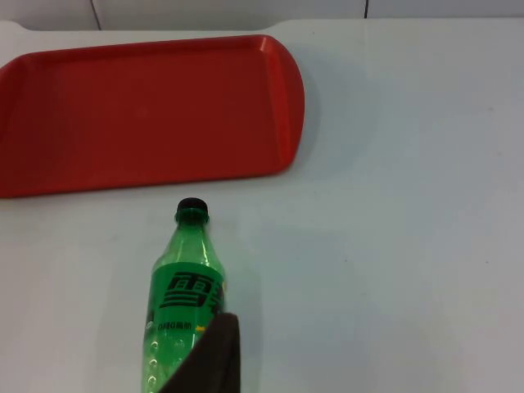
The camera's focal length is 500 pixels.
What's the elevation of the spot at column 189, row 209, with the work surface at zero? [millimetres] Its height is 45 mm.
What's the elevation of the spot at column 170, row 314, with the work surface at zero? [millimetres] It's 61 mm up.
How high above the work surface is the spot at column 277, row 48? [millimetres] It's 20 mm up.
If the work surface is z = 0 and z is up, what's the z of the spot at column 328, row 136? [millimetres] Its height is 0 mm.
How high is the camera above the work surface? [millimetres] It's 385 mm up.
